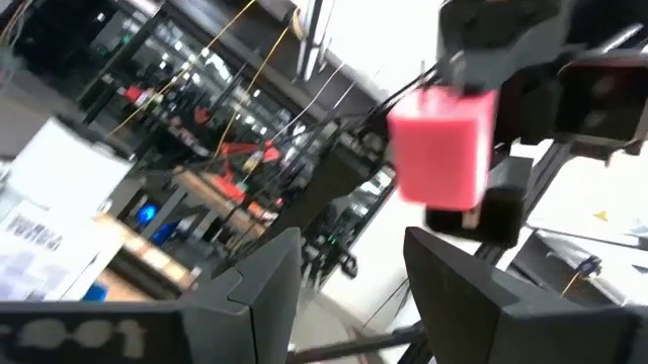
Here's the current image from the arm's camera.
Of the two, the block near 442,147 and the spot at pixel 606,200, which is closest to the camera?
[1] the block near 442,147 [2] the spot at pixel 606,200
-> [1] the block near 442,147
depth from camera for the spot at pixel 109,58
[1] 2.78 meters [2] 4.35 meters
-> [2] 4.35 meters
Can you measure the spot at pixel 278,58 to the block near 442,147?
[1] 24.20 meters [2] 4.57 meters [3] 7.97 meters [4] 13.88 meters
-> [2] 4.57 meters
